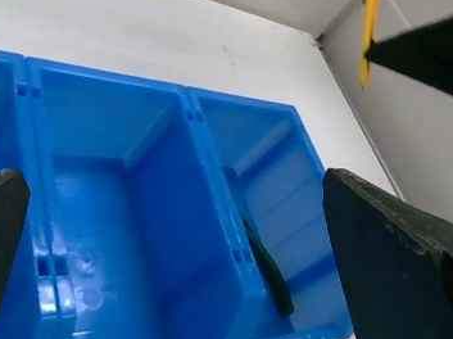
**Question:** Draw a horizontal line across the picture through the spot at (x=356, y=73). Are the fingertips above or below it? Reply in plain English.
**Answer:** In the picture, the fingertips are below the spot at (x=356, y=73).

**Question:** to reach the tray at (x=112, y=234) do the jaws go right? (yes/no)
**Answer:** no

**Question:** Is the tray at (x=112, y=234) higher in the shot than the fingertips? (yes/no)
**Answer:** No.

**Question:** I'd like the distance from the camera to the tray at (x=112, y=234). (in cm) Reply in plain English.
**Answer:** About 46.4 cm.

